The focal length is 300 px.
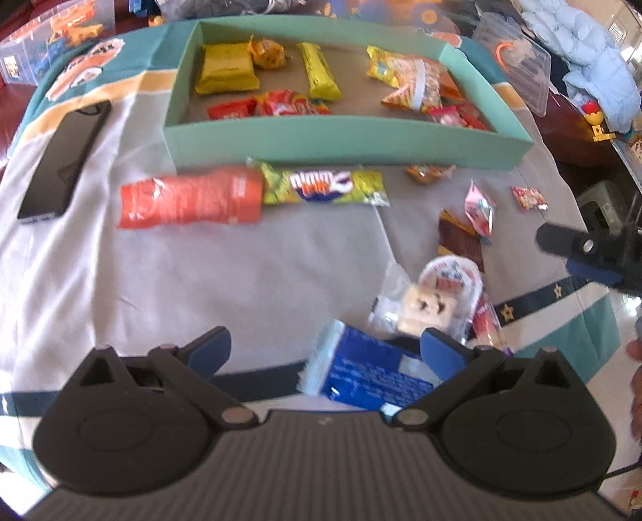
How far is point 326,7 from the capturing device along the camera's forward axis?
0.499 meters

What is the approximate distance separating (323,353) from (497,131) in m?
0.352

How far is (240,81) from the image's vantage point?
0.891 feet

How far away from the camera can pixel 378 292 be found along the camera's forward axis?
0.219 m

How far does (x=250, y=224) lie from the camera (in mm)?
225

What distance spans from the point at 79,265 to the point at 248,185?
15.7cm

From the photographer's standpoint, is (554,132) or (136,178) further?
(554,132)

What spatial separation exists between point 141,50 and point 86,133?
0.669 ft

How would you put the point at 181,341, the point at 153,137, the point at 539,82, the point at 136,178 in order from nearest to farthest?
the point at 181,341 < the point at 136,178 < the point at 153,137 < the point at 539,82

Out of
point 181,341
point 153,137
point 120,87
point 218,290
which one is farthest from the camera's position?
point 120,87

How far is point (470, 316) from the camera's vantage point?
0.194 meters

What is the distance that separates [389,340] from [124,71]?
1.503 feet

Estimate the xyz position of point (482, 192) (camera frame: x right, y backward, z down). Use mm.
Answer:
(164, -274, -67)

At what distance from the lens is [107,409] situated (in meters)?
0.050

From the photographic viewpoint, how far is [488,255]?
9.98 inches

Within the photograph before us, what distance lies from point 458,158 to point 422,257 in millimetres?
127

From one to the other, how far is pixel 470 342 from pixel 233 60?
37.4 cm

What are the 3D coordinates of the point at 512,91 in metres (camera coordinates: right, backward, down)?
(0.354, -0.413, -0.312)

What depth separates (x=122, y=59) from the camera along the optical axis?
299 millimetres

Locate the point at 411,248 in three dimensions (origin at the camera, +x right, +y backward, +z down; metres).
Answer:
(0.073, -0.241, -0.008)

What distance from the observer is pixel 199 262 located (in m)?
0.204

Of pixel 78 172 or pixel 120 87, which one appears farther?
pixel 120 87

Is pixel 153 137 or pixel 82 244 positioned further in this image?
pixel 153 137
